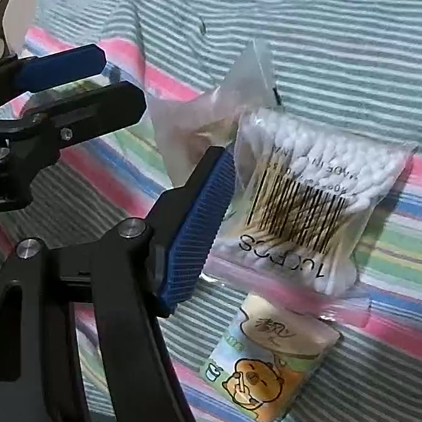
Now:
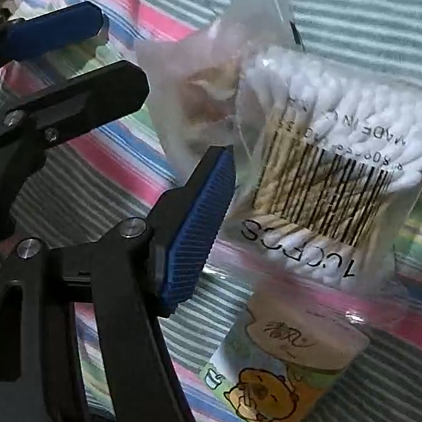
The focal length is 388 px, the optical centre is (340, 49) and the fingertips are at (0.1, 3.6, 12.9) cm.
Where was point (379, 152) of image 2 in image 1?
[339, 184]
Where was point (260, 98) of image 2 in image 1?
[252, 148]
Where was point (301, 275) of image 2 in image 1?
[283, 278]
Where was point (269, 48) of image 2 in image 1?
[258, 110]
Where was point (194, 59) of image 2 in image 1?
[200, 117]
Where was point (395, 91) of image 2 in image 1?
[351, 141]
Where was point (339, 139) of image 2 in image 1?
[310, 176]
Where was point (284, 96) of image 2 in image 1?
[270, 145]
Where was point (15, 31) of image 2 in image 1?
[29, 67]
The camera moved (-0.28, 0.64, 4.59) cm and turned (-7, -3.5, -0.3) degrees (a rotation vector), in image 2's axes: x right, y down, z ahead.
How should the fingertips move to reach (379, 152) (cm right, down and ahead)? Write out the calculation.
Same point in image 1: (339, 184)
Lens distortion: too large to triangulate
Depth ≈ 10.7 cm
Right of the camera = (x - centre x) * depth / focal length = (379 - 340) * 10.7 / 388 = 1.1 cm
Down from the camera = (y - centre y) * depth / focal length = (152 - 49) * 10.7 / 388 = 2.8 cm
Offset = (right, down, depth) - fingertips = (1.1, 2.8, 10.7) - (0.1, 3.6, 12.9) = (1.0, -0.8, -2.2) cm
If I closed now, would that point be between the fingertips? maybe
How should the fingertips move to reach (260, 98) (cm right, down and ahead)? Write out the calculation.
Same point in image 1: (252, 148)
Lens distortion: too large to triangulate
Depth ≈ 11.9 cm
Right of the camera = (x - centre x) * depth / focal length = (260 - 340) * 11.9 / 388 = -2.5 cm
Down from the camera = (y - centre y) * depth / focal length = (98 - 49) * 11.9 / 388 = 1.5 cm
Offset = (right, down, depth) - fingertips = (-2.5, 1.5, 11.9) - (0.1, 3.6, 12.9) = (-2.6, -2.1, -1.0) cm
If I closed now, would that point be between the fingertips? no
